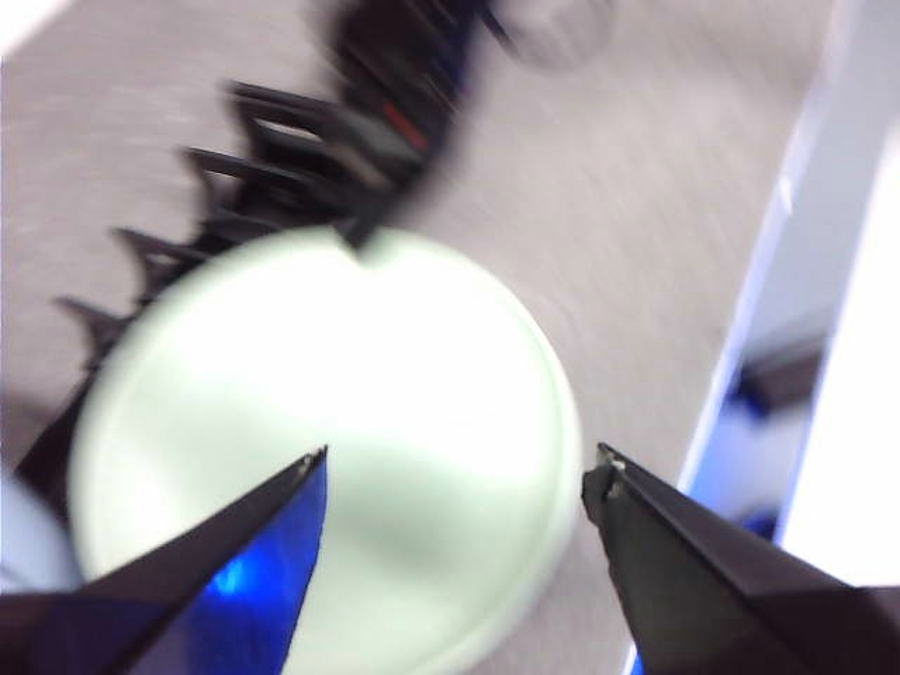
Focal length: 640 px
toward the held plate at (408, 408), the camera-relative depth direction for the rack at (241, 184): closer
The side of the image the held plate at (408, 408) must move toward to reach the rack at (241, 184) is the left.
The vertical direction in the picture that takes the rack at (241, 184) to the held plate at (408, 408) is down.
